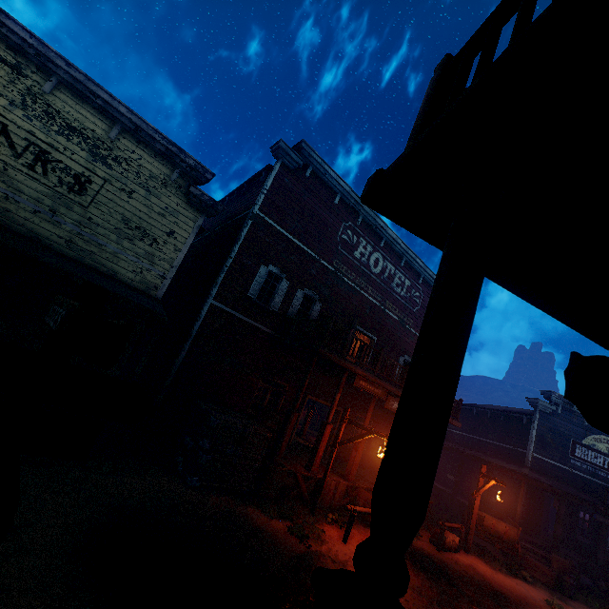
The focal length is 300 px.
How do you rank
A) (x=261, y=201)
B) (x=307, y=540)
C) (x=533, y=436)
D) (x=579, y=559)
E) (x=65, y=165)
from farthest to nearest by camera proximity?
(x=533, y=436)
(x=579, y=559)
(x=261, y=201)
(x=65, y=165)
(x=307, y=540)

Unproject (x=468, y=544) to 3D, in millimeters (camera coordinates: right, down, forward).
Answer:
(6595, 9654, 12234)

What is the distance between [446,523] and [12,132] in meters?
18.4

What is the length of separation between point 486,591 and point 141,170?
16.7 metres

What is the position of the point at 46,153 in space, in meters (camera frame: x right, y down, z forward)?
(-6.98, -4.07, 8.23)

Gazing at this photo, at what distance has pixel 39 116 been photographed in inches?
320

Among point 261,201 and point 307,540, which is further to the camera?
point 261,201

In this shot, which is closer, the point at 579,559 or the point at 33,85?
the point at 33,85

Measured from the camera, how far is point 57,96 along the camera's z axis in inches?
329

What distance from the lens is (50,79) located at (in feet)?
26.9

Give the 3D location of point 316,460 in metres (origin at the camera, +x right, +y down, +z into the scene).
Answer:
(0.40, 5.29, 10.36)

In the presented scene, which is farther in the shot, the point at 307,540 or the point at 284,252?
the point at 284,252

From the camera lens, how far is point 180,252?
33.6 ft

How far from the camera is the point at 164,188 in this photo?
9969mm

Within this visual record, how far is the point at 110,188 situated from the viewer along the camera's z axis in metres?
9.09

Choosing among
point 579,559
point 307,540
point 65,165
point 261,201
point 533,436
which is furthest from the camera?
point 533,436

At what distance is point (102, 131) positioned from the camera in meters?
8.95

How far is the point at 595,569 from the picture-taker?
14.9 metres

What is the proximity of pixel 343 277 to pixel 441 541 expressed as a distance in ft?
36.3

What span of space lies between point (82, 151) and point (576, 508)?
93.0 feet

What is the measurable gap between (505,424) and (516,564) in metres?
9.84

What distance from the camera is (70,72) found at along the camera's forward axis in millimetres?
8273

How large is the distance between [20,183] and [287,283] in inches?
340
